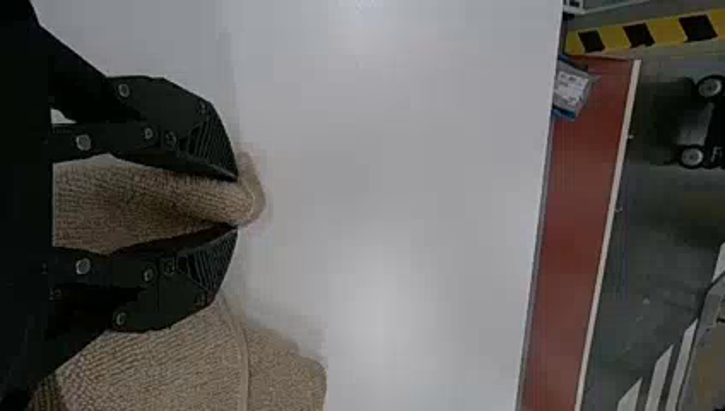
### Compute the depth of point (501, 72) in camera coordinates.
0.33 metres

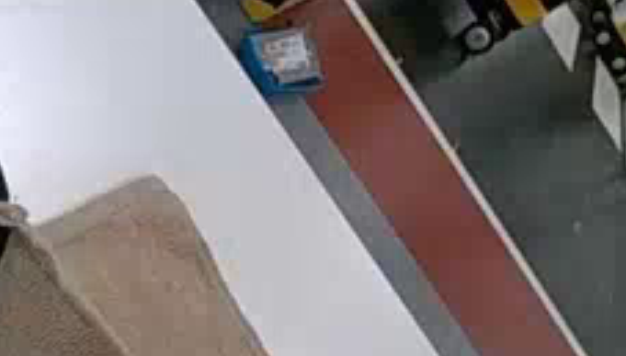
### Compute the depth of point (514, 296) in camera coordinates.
2.89 metres

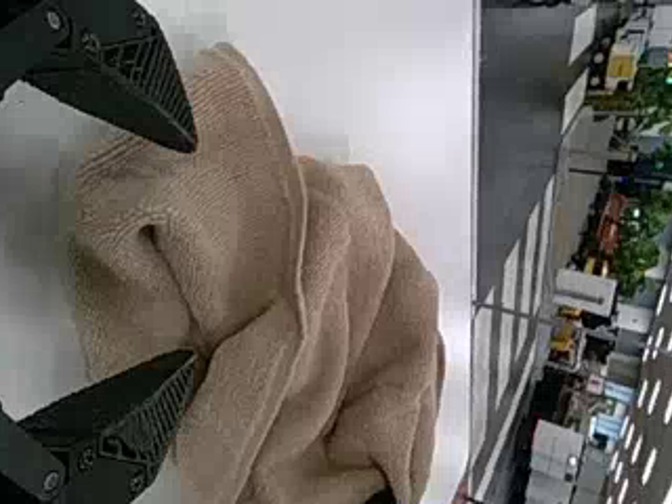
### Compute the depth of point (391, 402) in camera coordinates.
0.30 metres

